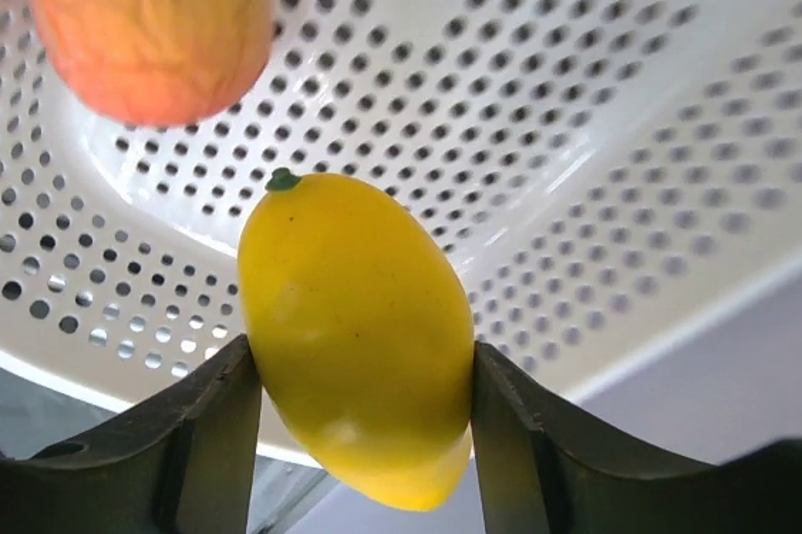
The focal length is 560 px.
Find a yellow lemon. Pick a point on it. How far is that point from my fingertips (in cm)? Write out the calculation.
Where the fingertips would meet: at (368, 352), depth ≈ 14.9 cm
Yellow lemon: at (356, 306), depth ≈ 11.8 cm
Forward = object depth - fingertip depth = 11.8 - 14.9 = -3.1 cm
Right of the fingertips ≈ -0.2 cm
Down from the fingertips ≈ -1.3 cm
Distance = sqrt(forward^2 + right^2 + down^2) = sqrt((-3.1)^2 + (-0.2)^2 + (-1.3)^2) = 3.4 cm
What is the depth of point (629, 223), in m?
0.216
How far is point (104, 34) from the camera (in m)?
0.139
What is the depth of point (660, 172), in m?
0.211
